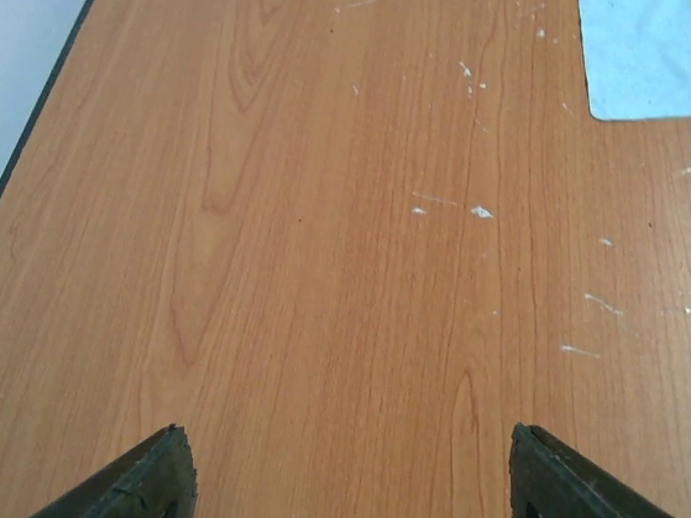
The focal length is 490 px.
In the end effector's own frame, reaching the pale blue cloth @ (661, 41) takes a move of 20.5cm right, 8.3cm up and 28.2cm forward.
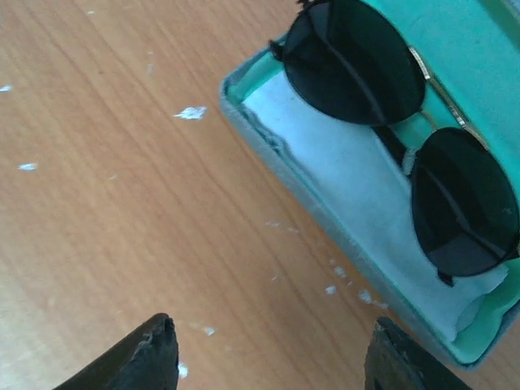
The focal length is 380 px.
In the end effector's own frame, reaching the case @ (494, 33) takes a move of 7.3cm right, 6.5cm up and 6.7cm forward.
